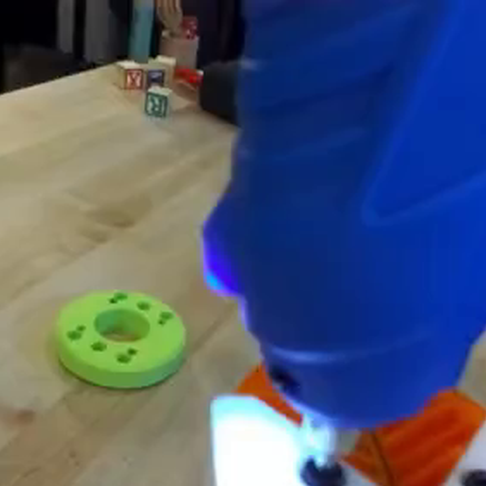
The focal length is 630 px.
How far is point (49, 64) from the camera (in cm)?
251.3
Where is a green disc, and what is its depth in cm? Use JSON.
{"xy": [118, 328], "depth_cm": 44.6}
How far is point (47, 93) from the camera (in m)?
0.84
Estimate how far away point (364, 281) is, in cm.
10.7
